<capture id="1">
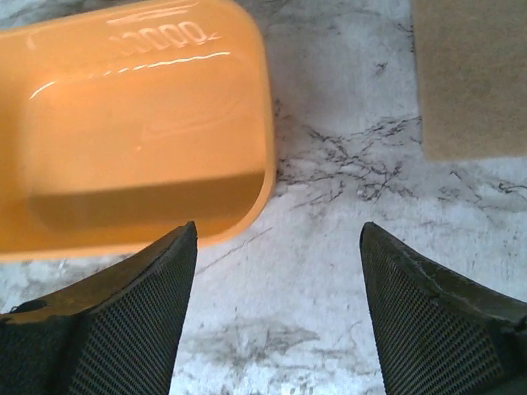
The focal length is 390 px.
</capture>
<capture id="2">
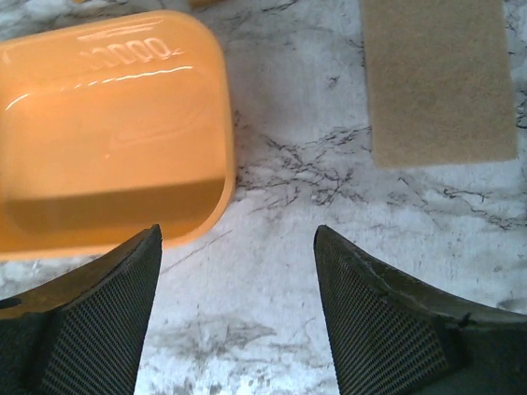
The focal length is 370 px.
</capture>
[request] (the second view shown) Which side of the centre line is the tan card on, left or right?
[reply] right
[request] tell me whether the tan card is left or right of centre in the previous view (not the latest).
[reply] right
